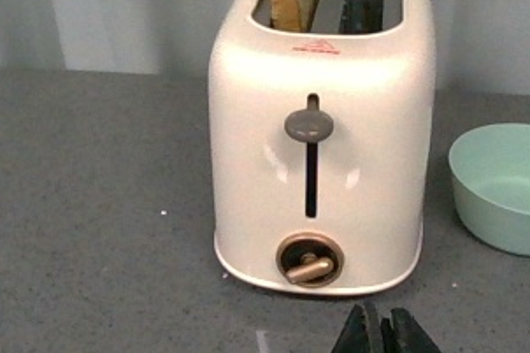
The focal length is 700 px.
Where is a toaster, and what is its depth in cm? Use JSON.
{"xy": [322, 113], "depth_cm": 34.3}
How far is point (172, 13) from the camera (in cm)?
69.6
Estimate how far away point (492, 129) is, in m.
0.543
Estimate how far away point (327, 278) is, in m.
0.409
